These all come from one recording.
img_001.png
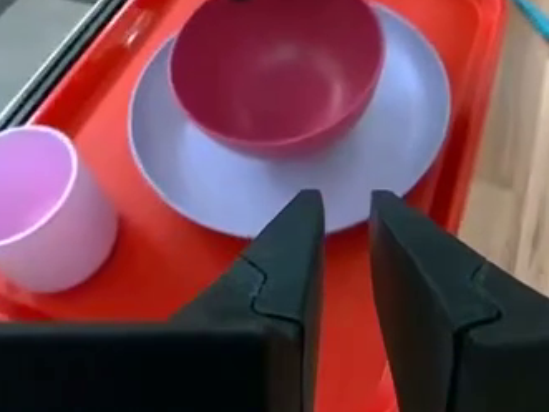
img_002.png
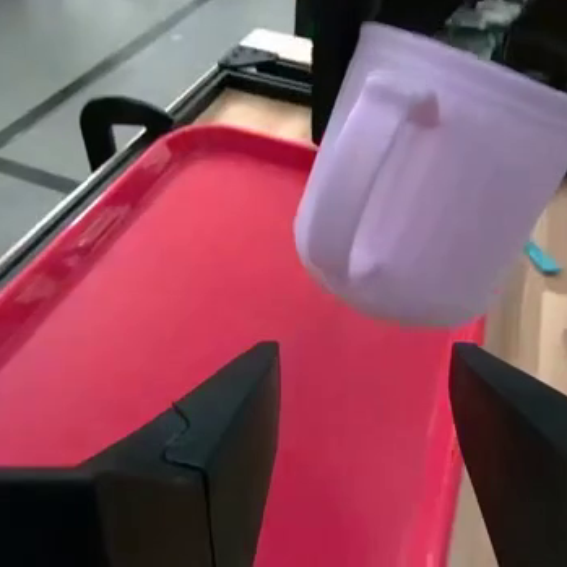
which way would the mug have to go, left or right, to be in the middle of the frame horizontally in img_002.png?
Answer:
left
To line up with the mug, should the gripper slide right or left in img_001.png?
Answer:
left
